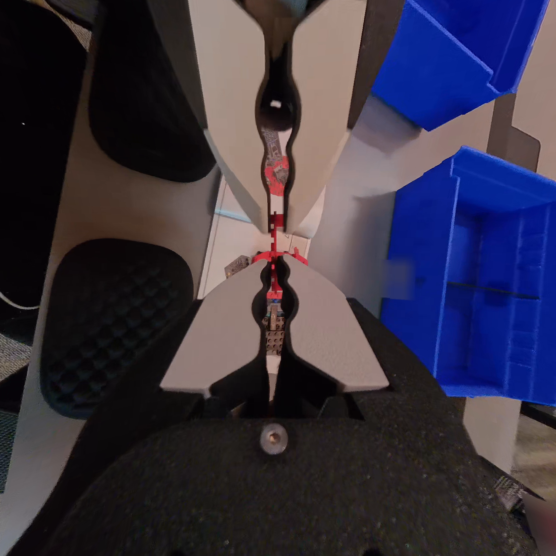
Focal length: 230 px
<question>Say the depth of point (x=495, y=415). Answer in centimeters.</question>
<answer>Approximately 42.5 centimeters.</answer>
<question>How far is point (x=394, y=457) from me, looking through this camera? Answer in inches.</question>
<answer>Approximately 1.8 inches.</answer>
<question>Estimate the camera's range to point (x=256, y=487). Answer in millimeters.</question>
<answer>Approximately 43 millimeters.</answer>
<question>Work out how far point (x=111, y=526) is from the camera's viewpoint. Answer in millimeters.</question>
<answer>Approximately 39 millimeters.</answer>
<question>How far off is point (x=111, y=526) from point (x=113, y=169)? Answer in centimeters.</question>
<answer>Approximately 29.6 centimeters.</answer>
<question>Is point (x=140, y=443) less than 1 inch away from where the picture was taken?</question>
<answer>Nope.</answer>
